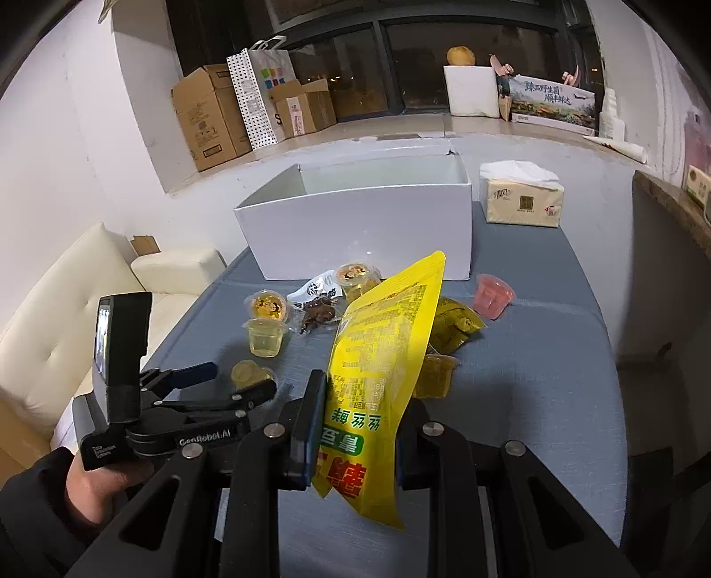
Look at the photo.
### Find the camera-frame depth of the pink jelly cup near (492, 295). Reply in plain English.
24.1 centimeters or so.

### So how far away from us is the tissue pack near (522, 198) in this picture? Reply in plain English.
The tissue pack near (522, 198) sits about 33.4 centimeters away.

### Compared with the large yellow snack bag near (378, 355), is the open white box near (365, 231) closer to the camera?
No

